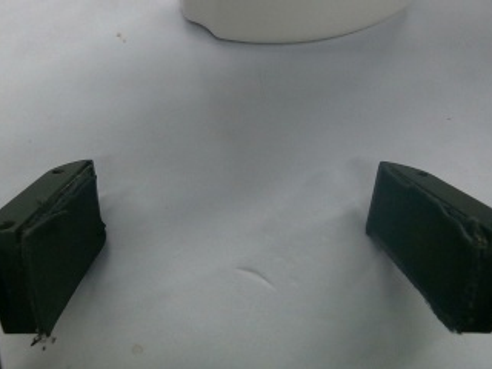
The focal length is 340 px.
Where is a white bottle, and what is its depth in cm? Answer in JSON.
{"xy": [248, 20], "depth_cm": 12.8}
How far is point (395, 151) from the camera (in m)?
0.11
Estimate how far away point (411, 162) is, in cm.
11.3
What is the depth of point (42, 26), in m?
0.14
